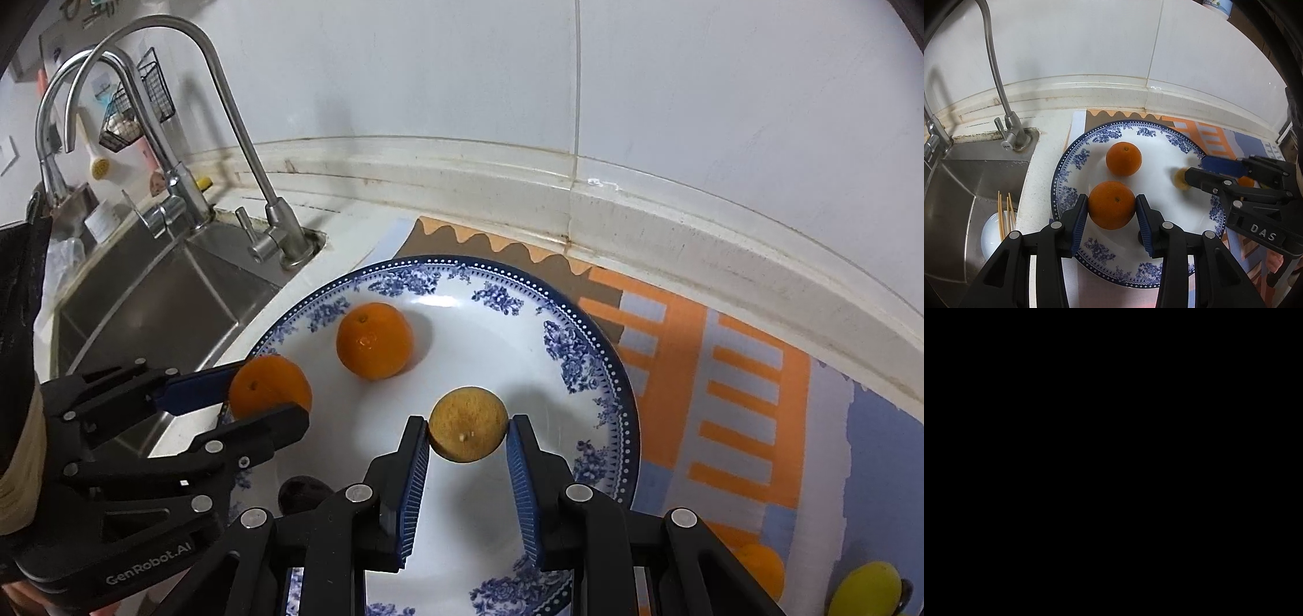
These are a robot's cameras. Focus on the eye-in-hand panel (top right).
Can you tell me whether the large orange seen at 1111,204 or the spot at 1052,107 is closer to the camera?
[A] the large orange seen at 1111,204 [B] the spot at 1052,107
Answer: A
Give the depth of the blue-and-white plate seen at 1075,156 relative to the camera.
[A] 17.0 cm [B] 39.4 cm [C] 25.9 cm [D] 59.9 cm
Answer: A
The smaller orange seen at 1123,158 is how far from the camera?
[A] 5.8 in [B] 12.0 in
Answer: A
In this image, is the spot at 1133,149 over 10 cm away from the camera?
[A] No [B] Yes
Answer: B
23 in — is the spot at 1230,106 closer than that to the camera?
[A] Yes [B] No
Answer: A
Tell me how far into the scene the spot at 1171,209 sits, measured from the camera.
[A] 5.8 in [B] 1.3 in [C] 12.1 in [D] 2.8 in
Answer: A
